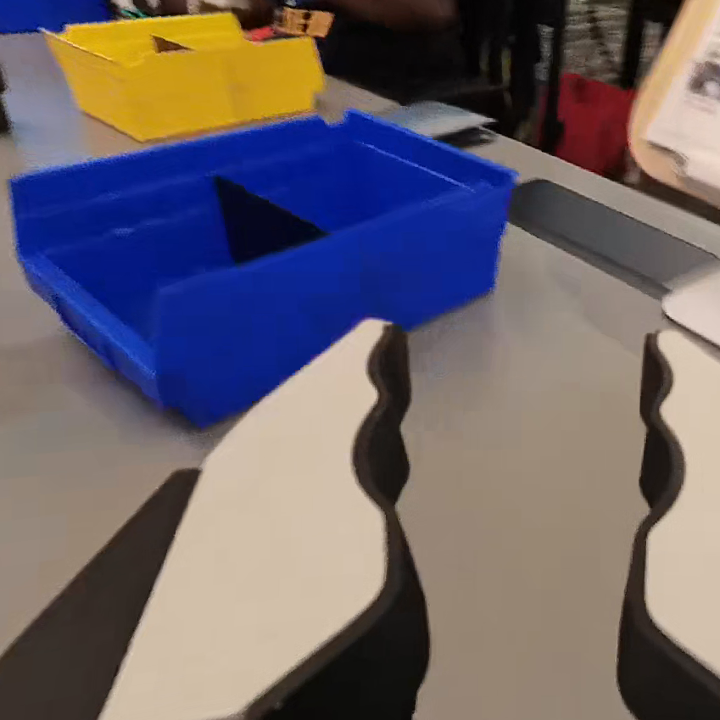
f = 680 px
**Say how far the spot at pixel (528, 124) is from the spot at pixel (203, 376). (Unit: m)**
~1.601 meters.

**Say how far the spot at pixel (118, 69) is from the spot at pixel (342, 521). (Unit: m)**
~0.953 meters.

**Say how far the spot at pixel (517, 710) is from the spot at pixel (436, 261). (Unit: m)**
~0.317 meters.

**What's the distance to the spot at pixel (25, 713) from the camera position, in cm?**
~7.0 centimeters.

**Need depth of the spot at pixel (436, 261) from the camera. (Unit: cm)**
~50.5 centimeters.

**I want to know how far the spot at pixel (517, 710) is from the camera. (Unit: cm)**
~27.9 centimeters.

